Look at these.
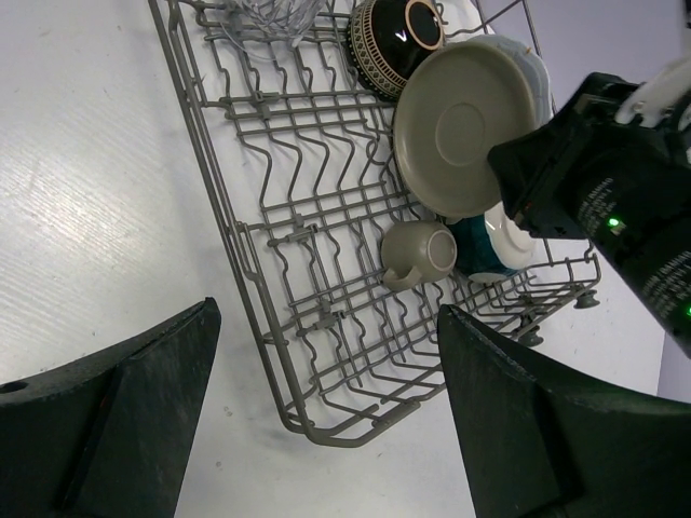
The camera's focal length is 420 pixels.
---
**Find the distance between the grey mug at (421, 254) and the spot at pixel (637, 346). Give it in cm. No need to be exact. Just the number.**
58

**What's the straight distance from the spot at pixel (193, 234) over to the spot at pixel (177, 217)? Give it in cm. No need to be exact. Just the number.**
2

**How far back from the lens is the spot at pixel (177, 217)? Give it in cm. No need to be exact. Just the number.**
34

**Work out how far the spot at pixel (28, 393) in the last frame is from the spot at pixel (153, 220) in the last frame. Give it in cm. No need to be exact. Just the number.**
28

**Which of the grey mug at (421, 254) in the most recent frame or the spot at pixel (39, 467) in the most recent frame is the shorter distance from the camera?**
spot at pixel (39, 467) in the most recent frame

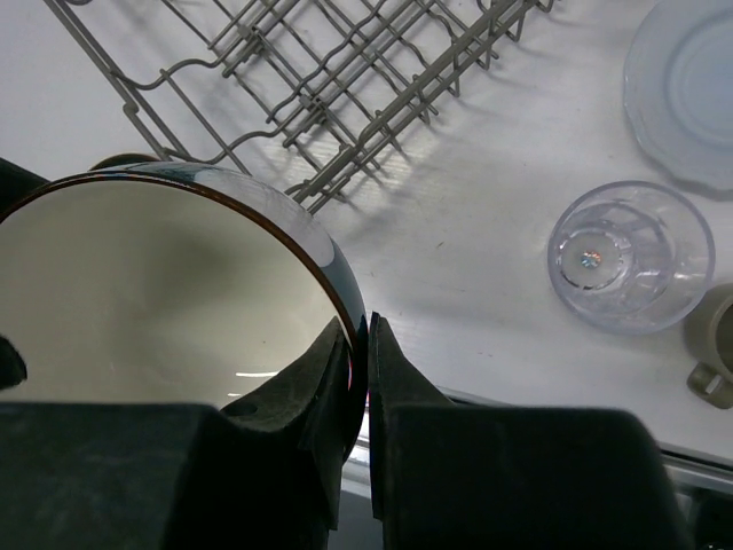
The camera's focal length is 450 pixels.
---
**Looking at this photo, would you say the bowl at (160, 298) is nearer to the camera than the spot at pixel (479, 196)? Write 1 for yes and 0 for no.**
1

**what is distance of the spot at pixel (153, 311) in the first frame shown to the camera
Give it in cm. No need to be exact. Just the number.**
32

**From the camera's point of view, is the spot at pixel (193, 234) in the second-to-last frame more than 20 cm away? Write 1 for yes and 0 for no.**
1

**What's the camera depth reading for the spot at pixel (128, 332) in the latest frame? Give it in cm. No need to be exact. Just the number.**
16

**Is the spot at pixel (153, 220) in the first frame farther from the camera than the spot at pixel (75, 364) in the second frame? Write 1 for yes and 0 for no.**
1

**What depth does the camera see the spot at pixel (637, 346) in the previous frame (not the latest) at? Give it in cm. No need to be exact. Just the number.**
73

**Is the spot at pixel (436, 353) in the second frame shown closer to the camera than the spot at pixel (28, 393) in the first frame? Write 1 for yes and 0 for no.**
0

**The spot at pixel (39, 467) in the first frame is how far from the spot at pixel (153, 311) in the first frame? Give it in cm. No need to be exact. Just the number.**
28

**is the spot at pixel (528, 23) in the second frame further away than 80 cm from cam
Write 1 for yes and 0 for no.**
0

